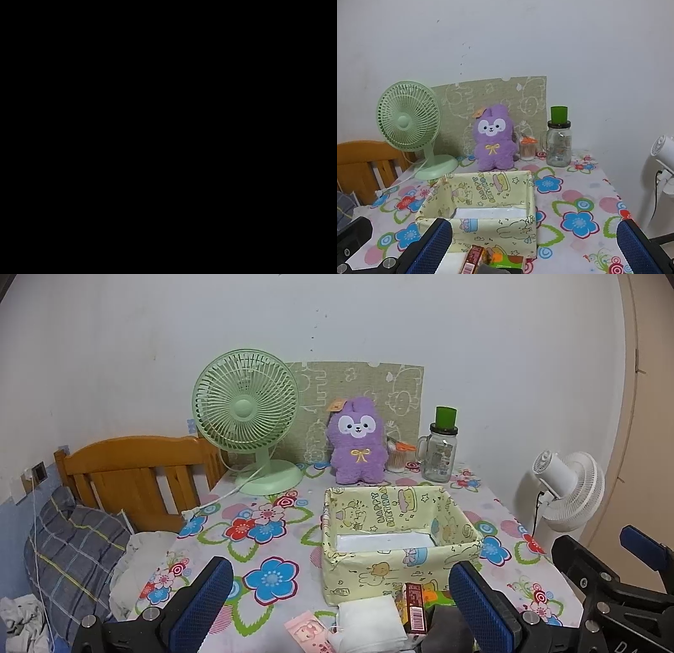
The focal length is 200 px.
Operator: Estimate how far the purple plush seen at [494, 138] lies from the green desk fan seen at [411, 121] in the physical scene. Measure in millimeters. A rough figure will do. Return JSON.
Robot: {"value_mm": 262}
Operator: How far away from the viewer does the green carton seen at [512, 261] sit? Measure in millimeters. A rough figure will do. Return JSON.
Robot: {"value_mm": 261}
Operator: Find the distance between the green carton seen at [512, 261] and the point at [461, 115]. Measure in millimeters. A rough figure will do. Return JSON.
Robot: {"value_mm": 571}
